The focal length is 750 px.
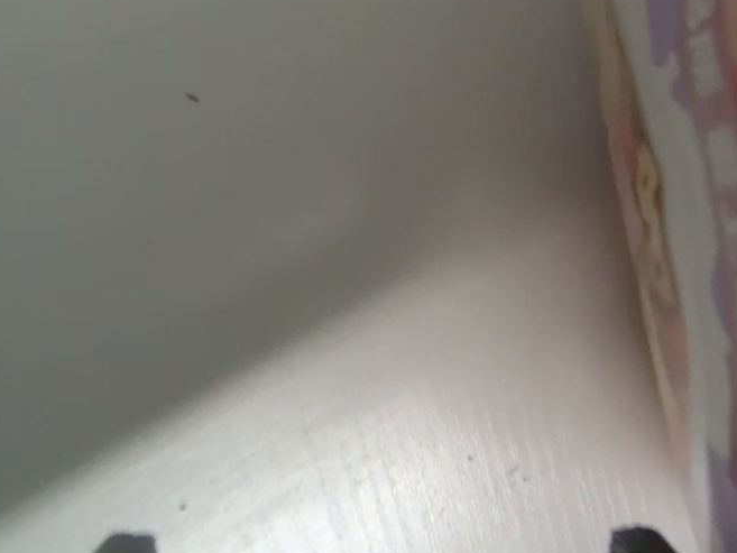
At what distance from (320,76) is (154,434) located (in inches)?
2.33

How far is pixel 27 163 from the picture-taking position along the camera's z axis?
108 millimetres

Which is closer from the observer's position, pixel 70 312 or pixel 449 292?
pixel 70 312

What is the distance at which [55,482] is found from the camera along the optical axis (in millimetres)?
118

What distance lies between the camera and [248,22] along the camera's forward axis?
0.384ft

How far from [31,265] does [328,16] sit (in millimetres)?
58

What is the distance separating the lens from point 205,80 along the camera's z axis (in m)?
0.116

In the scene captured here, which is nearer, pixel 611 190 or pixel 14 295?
pixel 14 295

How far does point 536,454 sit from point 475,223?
0.151 feet

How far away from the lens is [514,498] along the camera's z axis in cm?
15.6

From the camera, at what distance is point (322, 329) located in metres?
0.132

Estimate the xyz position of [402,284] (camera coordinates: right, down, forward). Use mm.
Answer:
(6, 0, 137)

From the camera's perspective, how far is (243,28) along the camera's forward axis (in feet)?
0.383

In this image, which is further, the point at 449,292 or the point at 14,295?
the point at 449,292

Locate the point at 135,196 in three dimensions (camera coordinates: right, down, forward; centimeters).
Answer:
(-3.5, -1.2, 11.5)

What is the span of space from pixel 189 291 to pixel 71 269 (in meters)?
0.018

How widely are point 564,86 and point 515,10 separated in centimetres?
1.8

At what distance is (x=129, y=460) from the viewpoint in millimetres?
122

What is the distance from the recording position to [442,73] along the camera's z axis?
13.3 centimetres

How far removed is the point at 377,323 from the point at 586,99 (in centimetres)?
6.0

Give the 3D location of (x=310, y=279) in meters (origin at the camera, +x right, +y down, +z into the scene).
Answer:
(-0.010, -0.001, 0.130)
